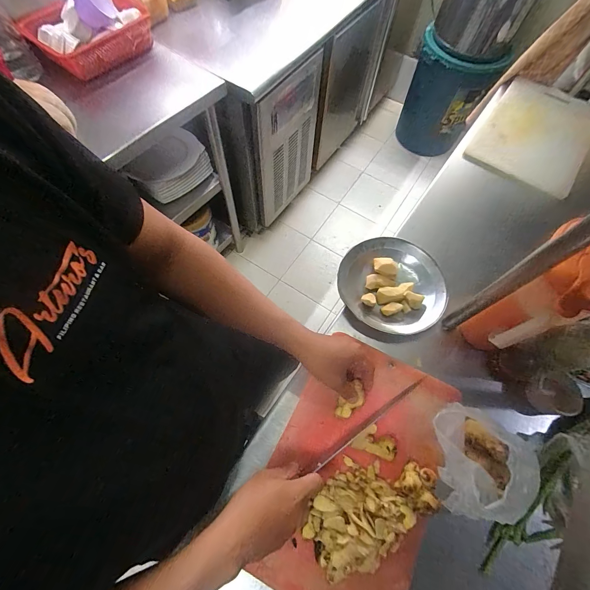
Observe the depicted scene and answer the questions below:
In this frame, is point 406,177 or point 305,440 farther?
point 406,177

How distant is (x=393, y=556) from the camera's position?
0.419 metres

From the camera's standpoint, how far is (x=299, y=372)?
0.513 m

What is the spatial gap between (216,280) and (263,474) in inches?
9.77

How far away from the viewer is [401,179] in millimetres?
1700

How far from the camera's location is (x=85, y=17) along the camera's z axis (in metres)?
0.772

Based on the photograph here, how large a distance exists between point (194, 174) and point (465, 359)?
1.022 meters

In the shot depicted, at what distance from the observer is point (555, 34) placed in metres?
0.776

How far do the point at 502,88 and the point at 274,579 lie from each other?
124.1 centimetres

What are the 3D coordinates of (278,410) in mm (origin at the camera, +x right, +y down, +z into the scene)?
(-26, 188, 490)

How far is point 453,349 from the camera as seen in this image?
56.4cm

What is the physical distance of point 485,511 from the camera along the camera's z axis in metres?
0.366

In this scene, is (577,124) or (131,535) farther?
(577,124)

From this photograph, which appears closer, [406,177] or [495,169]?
[495,169]

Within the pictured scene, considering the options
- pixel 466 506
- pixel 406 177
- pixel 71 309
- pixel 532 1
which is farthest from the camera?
pixel 406 177

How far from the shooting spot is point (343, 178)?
66.89 inches

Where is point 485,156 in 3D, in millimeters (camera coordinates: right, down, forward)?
(453, -329, 720)

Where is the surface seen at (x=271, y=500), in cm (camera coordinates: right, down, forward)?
(-2.7, 23.7, 35.1)

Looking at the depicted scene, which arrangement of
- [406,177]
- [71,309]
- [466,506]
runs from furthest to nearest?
[406,177]
[466,506]
[71,309]

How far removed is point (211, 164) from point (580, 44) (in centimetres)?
109.4

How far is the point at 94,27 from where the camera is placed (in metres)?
0.769

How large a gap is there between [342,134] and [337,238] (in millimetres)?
574

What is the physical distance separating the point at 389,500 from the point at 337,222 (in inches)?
52.86
